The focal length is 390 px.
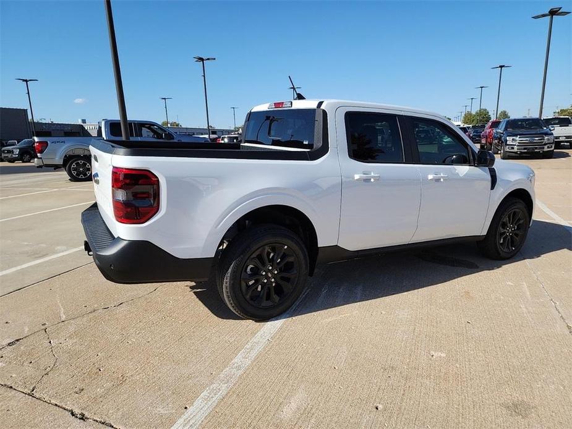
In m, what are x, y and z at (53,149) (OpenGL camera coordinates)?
(-7.27, 2.04, -12.34)

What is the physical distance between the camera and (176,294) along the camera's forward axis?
3.75 m

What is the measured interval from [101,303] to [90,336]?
61 cm

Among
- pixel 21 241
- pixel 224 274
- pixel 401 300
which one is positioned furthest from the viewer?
pixel 21 241

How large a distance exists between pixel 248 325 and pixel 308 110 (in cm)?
191

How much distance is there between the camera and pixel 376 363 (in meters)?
2.64

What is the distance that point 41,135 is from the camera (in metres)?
13.0

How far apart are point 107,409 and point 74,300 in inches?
68.9

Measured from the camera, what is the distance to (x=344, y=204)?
11.0 ft

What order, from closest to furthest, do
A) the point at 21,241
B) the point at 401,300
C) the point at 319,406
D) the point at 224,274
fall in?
the point at 319,406, the point at 224,274, the point at 401,300, the point at 21,241

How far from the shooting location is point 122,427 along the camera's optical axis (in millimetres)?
2092

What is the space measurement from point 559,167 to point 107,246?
15.5m

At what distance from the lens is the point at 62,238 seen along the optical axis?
586cm

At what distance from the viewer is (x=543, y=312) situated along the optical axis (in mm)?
3324

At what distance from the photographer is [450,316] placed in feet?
10.8

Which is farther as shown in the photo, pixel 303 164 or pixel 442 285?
pixel 442 285

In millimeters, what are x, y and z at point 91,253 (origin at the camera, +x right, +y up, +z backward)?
(-1592, -317, -3234)

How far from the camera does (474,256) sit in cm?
485

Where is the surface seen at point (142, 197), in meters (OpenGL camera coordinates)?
(-0.96, 0.11, -2.64)

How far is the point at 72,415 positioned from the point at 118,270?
91 centimetres

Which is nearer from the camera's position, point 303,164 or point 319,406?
point 319,406

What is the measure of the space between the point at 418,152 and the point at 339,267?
1.51 m

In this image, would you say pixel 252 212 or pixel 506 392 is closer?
pixel 506 392
